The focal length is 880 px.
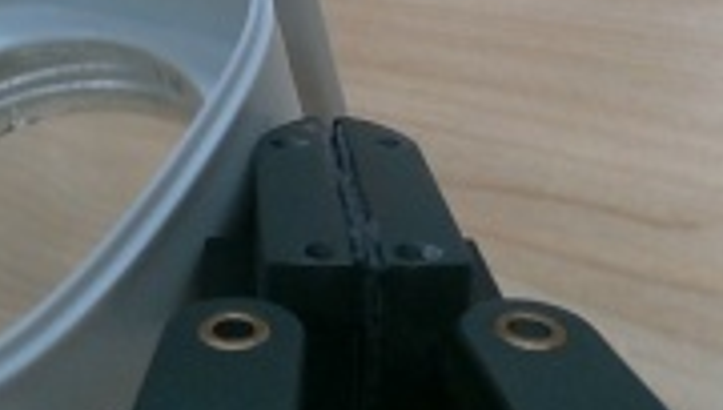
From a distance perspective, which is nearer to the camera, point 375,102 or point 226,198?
point 226,198

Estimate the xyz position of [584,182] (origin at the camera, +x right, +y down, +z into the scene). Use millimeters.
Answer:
(50, -5, 207)

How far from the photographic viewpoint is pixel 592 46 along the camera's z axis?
0.234 metres

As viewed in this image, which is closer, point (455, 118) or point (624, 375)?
point (624, 375)

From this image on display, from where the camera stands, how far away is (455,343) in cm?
7.5

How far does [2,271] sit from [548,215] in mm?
131

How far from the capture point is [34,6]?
0.537ft

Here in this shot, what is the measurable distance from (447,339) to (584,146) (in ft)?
0.475

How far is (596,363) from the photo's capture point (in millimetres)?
71

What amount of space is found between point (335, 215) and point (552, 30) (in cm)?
16.7

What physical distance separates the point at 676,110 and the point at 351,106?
7.9 centimetres

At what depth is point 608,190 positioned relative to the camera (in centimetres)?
20.4

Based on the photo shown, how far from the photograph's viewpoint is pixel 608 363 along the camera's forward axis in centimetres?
7.2

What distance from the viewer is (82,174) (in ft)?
0.742

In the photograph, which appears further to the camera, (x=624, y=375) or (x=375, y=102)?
(x=375, y=102)

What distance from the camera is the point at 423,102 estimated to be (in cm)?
22.9

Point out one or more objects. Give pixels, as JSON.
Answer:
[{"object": "container", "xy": [214, 66]}]

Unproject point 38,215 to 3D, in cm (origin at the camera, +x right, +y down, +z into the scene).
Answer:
(-8.4, 0.3, 21.9)
